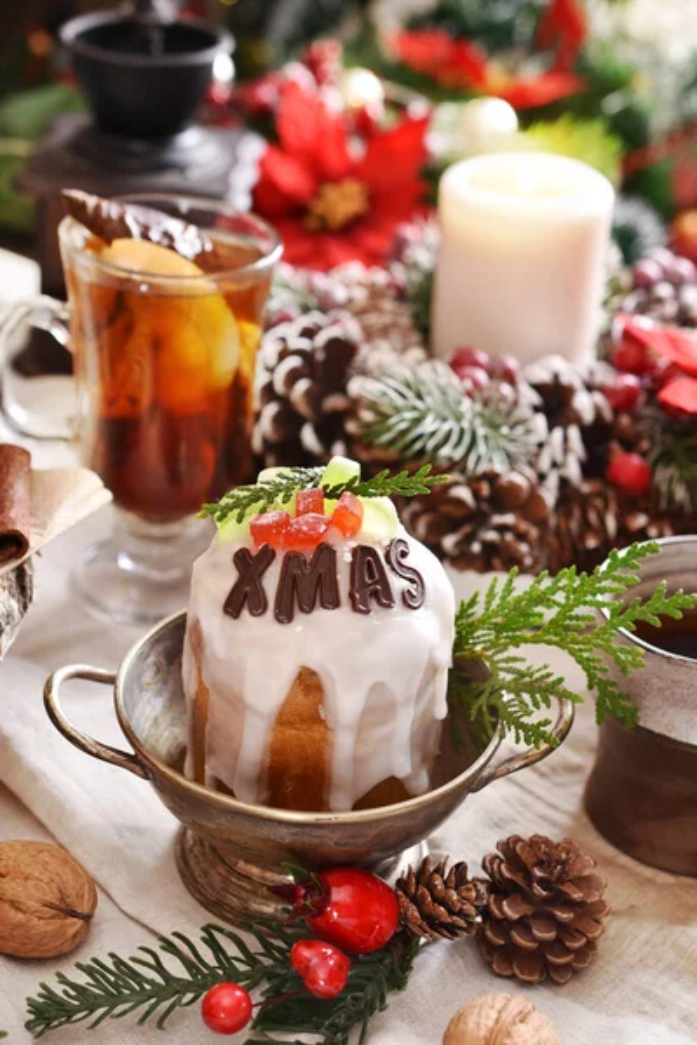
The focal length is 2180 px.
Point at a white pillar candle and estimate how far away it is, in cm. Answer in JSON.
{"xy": [521, 256], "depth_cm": 86.2}
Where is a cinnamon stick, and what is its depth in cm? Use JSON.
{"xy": [135, 223], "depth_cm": 78.5}
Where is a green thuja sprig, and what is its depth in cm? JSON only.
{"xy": [309, 481], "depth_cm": 66.8}
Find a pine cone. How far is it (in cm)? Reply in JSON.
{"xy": [541, 910], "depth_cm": 66.3}
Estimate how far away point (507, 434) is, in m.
0.820
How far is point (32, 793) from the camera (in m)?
0.714
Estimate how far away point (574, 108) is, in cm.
117.7
